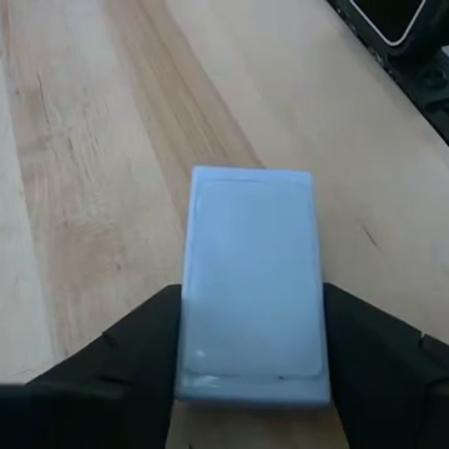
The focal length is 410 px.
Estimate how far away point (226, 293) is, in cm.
9.7
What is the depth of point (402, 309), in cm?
11.2
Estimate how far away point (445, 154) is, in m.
0.138
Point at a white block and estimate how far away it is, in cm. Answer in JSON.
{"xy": [253, 347], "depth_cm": 9.1}
